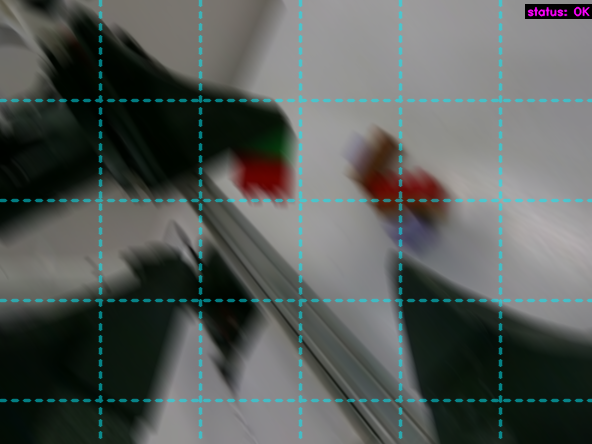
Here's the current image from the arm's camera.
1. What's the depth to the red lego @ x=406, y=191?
about 34.5 cm
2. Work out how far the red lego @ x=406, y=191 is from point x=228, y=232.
about 36.3 cm
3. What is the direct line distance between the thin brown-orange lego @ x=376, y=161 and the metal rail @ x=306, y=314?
about 20.6 cm
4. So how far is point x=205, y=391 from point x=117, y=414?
about 54.4 cm
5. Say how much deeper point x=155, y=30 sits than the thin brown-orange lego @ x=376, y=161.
about 22.6 cm
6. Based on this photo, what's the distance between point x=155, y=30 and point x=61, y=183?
about 52.7 cm
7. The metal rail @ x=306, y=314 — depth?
about 45.4 cm
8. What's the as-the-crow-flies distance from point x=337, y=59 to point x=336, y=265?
about 28.6 cm
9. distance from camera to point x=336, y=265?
about 43.0 cm
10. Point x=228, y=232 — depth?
about 62.4 cm
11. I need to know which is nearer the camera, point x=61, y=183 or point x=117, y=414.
point x=117, y=414
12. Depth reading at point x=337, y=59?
about 50.2 cm
